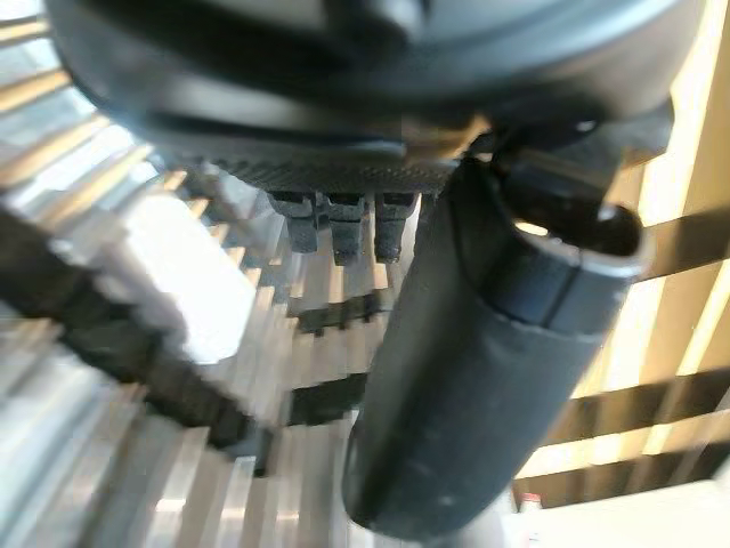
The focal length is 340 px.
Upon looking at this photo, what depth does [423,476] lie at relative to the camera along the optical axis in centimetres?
8.2

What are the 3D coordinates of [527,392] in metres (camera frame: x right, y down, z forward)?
(0.027, 0.019, 0.065)

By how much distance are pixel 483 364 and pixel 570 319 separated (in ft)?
0.054

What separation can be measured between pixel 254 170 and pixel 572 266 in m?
0.059

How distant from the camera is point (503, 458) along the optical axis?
76 mm

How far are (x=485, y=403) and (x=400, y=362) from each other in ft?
0.063

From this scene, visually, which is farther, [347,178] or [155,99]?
[347,178]

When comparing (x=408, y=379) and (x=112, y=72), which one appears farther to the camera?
(x=408, y=379)

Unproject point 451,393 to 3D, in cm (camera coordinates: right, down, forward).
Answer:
(1.3, 2.0, 6.6)

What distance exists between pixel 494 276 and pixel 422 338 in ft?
0.068

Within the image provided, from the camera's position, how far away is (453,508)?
3.46 inches

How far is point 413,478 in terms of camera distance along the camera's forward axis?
84 mm

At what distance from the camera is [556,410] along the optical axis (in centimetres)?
7.2

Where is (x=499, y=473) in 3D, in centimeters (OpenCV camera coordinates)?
(2.7, 4.2, 7.9)

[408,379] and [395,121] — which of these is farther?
[408,379]

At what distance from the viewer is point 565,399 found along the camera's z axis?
7.2 centimetres

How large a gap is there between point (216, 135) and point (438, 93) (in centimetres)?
3.4

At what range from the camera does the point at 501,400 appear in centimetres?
6.5

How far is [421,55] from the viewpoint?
0.155ft

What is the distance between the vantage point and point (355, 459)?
3.86 inches
